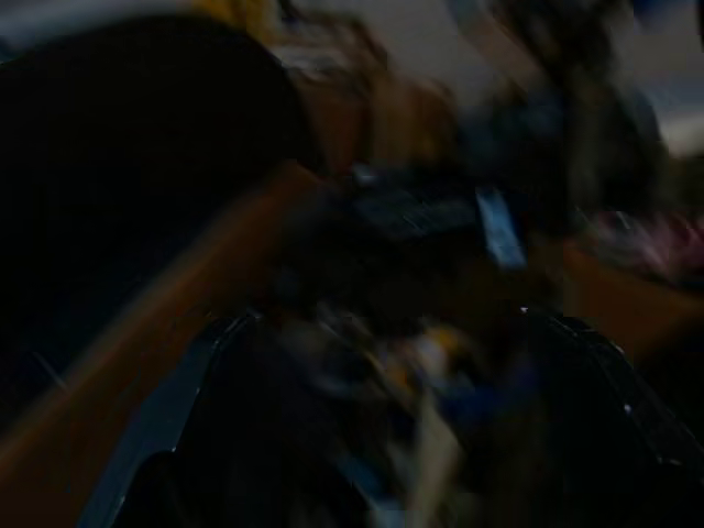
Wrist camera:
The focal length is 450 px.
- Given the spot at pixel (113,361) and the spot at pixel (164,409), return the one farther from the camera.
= spot at pixel (113,361)
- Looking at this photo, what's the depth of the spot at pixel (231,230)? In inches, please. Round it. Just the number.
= 16
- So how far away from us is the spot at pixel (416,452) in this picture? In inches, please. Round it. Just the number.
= 14
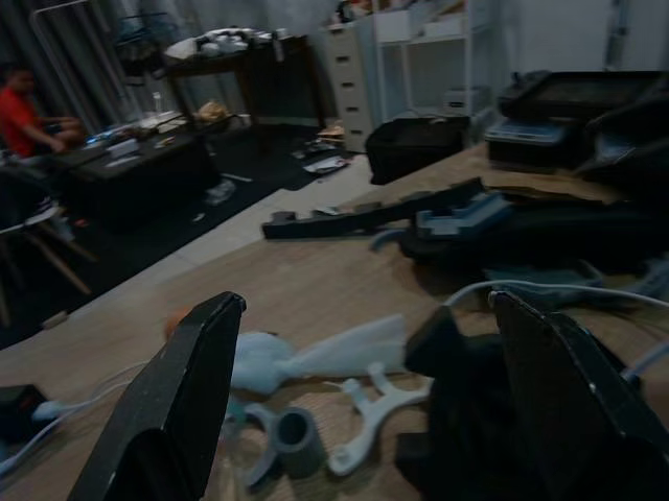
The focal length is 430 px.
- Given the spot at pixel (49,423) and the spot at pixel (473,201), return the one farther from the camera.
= spot at pixel (473,201)
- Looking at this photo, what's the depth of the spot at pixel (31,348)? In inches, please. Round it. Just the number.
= 17
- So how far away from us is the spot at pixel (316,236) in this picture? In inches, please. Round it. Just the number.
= 19
